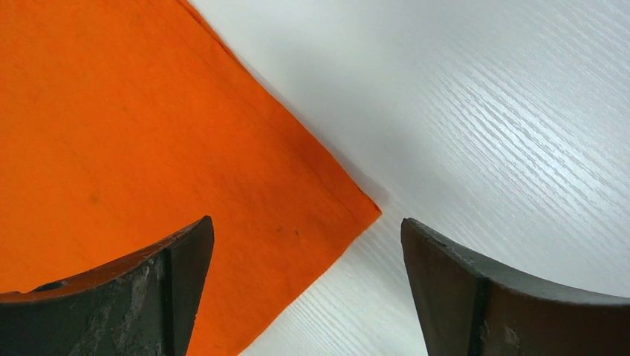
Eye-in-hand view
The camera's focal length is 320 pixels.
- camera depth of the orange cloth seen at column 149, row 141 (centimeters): 23
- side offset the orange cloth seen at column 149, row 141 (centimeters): left by 11
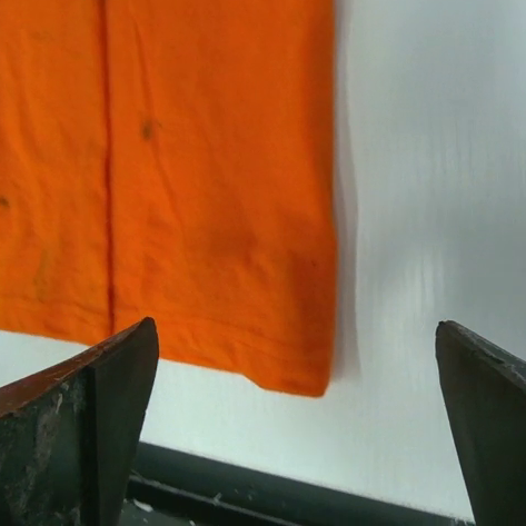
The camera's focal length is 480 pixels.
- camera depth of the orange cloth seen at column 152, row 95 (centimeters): 22
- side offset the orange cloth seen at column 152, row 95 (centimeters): left by 7
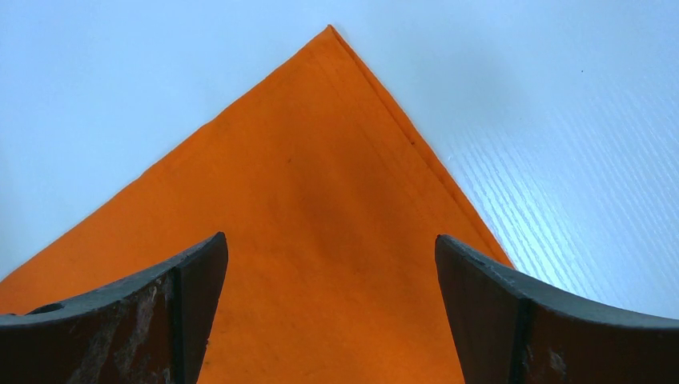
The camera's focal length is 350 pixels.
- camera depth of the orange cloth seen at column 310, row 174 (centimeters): 23
